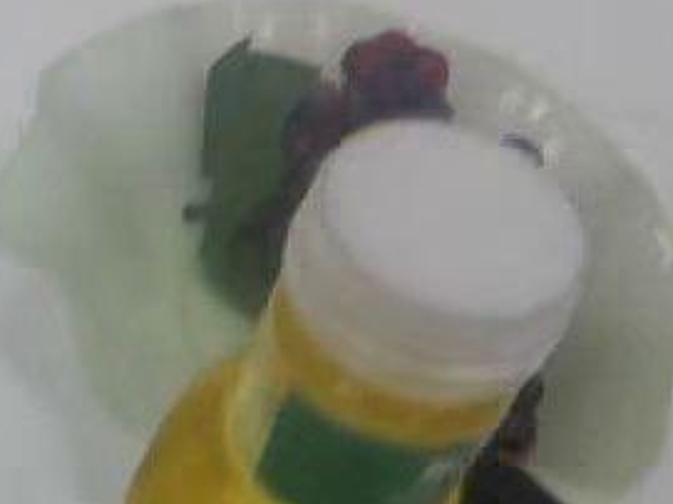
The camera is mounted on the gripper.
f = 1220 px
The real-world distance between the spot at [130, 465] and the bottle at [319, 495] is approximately 177 mm.
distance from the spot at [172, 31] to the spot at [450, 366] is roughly 276 mm
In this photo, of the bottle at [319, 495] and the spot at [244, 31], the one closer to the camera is the bottle at [319, 495].
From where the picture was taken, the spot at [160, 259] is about 426 mm away.
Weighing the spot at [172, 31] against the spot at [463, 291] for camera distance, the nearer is the spot at [463, 291].
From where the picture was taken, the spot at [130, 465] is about 365 mm away.
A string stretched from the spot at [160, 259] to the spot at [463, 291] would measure 266 mm.
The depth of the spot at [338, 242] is 172 mm.
